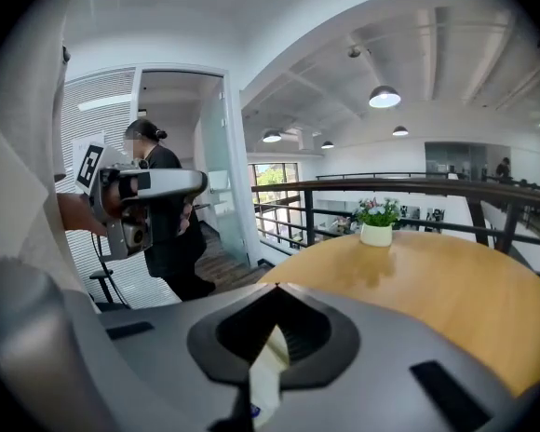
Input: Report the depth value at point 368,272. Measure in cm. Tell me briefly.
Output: The estimated depth of point 368,272 from the camera is 31.7 centimeters.
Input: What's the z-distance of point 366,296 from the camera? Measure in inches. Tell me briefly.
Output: Point 366,296 is at a depth of 9.8 inches.
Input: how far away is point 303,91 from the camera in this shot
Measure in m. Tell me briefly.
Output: Point 303,91 has a depth from the camera of 2.718 meters.
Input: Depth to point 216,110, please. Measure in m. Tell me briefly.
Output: Looking through the camera, point 216,110 is about 1.255 meters away.
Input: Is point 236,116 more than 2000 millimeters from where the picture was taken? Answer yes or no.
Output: No.
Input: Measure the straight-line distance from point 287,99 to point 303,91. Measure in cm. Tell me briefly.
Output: A straight line from point 287,99 to point 303,91 would be 46.6 centimeters long.
